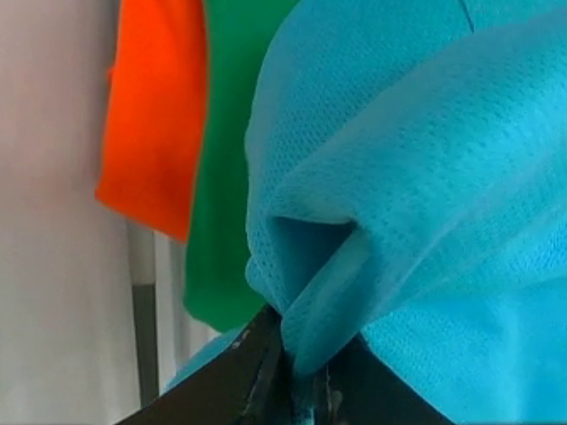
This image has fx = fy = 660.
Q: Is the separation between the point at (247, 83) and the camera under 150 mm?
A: No
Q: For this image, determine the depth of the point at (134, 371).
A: Approx. 354 mm
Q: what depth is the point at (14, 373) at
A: Approx. 291 mm
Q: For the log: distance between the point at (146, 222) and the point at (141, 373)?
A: Approx. 94 mm
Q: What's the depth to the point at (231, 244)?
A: Approx. 262 mm
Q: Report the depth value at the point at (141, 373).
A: Approx. 353 mm
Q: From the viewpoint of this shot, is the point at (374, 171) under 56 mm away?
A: No
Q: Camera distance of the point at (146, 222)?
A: Approx. 307 mm
